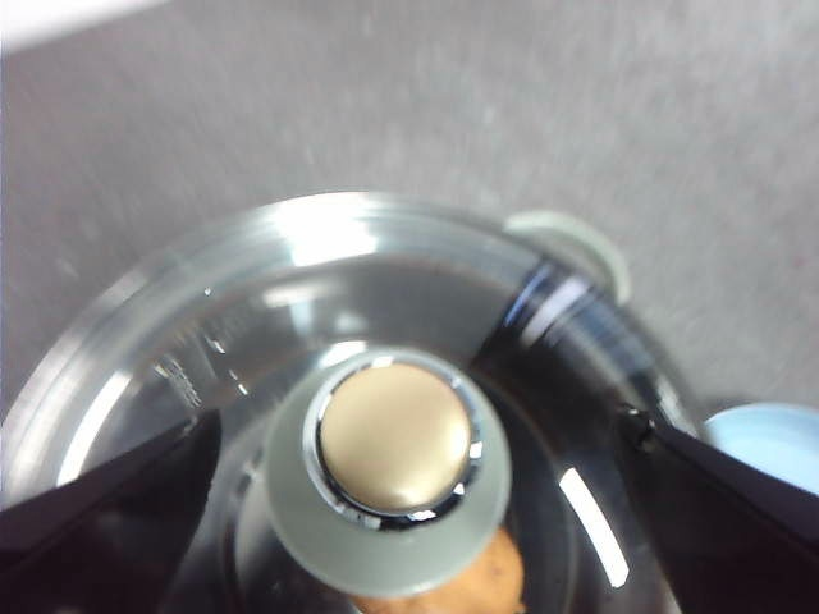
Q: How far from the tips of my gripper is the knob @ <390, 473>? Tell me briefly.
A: Straight-line range from the fingertips to the knob @ <390, 473>: 2.1 cm.
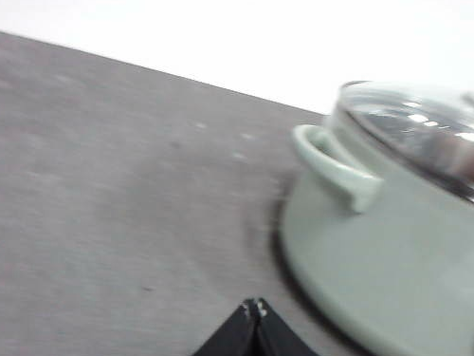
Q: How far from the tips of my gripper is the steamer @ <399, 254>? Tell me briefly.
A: Straight-line range from the fingertips to the steamer @ <399, 254>: 14.7 cm.
